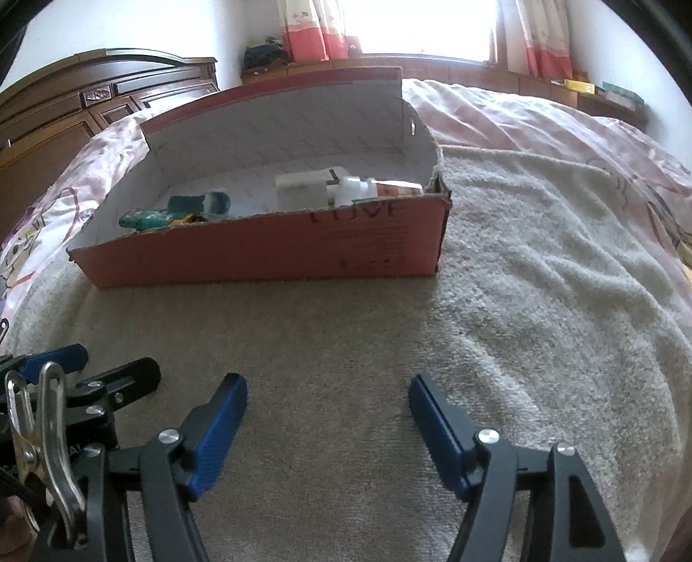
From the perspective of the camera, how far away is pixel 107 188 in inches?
16.37

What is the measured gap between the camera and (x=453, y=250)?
6.68 inches

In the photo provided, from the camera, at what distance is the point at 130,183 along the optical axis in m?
0.22

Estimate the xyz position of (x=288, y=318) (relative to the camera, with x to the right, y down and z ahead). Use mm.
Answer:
(-30, 19, 147)

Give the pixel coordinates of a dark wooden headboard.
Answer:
(80, 99)

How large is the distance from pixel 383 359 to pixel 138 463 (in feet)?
0.35

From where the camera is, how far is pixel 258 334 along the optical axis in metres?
0.14

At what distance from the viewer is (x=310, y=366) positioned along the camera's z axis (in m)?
0.13

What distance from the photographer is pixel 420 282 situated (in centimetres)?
15.5

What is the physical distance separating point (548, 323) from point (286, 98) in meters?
0.27

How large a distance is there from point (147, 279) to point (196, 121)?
6.90 inches

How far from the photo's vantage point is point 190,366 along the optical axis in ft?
0.43

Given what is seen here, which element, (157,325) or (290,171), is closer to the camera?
(157,325)

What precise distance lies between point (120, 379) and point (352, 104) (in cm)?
26.5

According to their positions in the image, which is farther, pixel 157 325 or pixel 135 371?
pixel 157 325

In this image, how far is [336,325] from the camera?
5.58 inches

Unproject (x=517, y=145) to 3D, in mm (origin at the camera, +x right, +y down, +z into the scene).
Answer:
(205, -164, 272)

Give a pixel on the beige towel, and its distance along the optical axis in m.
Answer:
(526, 264), 0.156 m

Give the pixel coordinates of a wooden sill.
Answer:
[432, 62]

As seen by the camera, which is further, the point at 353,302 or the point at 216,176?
the point at 216,176
